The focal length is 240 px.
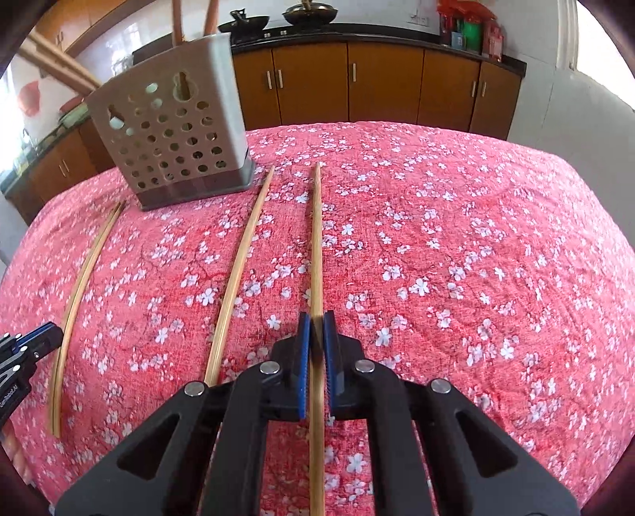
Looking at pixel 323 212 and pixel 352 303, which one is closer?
pixel 352 303

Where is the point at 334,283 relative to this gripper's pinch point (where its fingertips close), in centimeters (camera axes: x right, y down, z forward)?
(0.9, -2.2, 1.1)

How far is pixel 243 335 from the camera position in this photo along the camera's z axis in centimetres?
12.2

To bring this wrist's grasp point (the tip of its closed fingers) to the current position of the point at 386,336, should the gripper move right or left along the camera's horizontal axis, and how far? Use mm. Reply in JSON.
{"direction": "right", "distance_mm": 35}

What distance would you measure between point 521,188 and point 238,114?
1.004 ft

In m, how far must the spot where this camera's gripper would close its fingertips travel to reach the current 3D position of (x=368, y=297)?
0.031

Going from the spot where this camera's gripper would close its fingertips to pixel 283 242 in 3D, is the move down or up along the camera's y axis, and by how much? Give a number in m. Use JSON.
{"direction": "up", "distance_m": 0.047}

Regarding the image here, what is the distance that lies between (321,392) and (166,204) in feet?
0.692

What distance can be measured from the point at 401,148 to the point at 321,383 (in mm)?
246

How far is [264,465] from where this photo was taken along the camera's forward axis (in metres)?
0.080

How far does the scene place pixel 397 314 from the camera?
0.125 m

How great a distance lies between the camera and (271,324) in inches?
4.94

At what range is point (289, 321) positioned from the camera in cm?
12.6

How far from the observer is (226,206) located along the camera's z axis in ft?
0.627

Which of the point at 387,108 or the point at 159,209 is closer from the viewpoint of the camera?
the point at 159,209

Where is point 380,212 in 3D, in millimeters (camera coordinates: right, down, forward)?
(48, -34, 177)

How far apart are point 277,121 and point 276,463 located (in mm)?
1390

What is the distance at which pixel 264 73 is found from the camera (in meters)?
0.948

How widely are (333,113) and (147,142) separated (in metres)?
1.236

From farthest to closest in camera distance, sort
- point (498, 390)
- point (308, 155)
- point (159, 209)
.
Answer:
point (308, 155) > point (159, 209) > point (498, 390)

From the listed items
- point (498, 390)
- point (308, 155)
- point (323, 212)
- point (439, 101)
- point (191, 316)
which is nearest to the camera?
point (498, 390)

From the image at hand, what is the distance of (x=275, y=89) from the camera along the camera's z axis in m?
1.023

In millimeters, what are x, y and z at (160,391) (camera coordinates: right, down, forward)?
(-86, 74, 100)

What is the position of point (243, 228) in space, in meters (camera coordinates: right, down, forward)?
(-0.053, -0.021, 0.173)

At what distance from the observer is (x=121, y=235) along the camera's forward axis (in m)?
0.180

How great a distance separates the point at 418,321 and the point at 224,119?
7.34 inches

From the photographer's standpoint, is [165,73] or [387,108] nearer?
[165,73]
